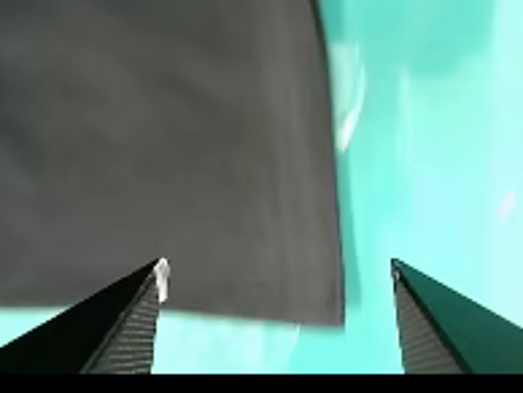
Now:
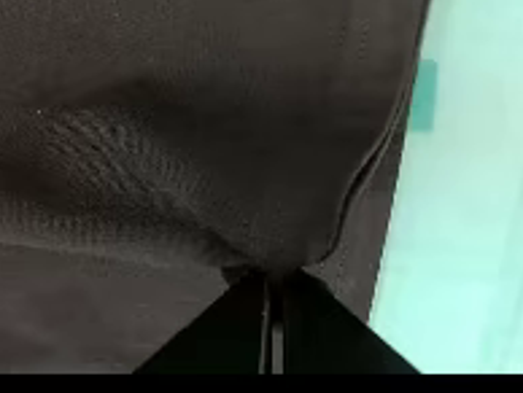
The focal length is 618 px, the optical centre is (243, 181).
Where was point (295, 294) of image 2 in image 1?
on the gripper
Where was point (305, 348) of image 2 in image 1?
on the gripper
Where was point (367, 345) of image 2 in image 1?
on the gripper
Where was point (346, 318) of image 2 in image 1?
on the gripper
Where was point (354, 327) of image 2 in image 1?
on the gripper
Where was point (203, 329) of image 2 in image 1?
on the gripper
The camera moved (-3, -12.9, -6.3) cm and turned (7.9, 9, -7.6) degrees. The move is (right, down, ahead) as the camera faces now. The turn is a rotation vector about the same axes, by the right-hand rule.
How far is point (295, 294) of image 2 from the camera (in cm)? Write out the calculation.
In image 1: it moves with the camera, so can't triangulate
Depth by eye ≈ 14.3 cm
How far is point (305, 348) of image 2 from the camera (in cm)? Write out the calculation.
In image 1: it moves with the camera, so can't triangulate
Depth by eye ≈ 11.6 cm
